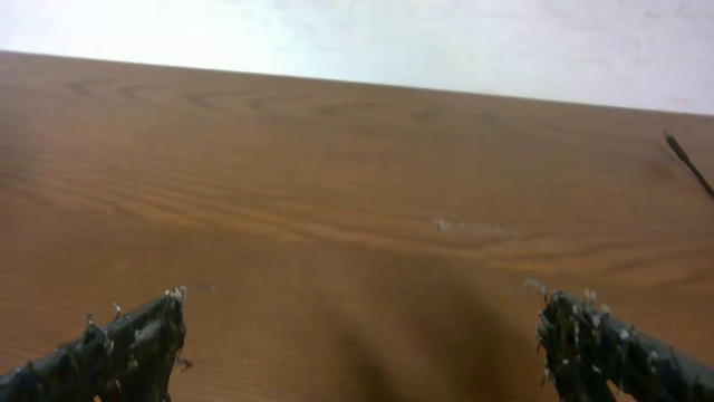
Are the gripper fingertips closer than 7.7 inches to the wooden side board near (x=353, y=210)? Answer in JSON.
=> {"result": false}
